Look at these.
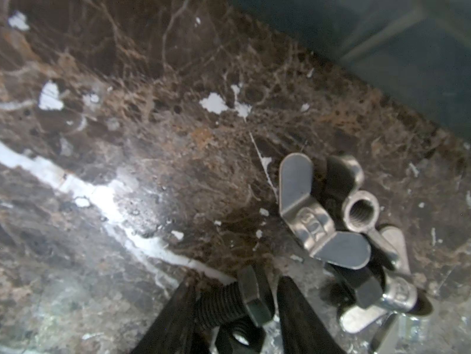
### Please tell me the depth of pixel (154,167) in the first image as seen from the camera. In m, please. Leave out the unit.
0.086

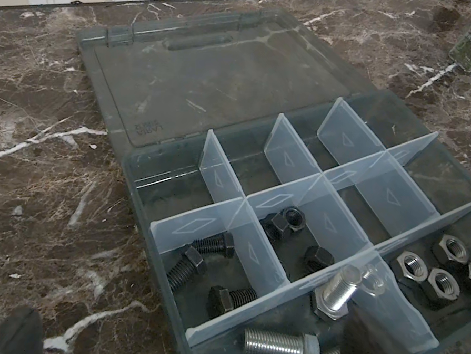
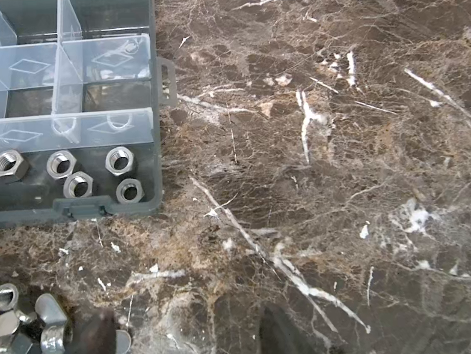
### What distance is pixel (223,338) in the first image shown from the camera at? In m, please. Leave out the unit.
0.089

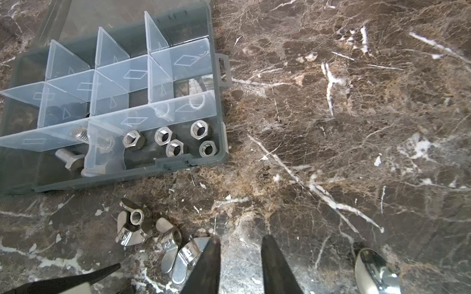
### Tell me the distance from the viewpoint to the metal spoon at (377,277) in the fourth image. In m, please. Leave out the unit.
0.159

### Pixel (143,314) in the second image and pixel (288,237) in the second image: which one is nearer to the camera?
pixel (143,314) in the second image

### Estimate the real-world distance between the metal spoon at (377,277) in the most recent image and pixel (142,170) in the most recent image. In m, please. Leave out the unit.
0.246

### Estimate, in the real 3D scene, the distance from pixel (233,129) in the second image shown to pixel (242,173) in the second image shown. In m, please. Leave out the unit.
0.049

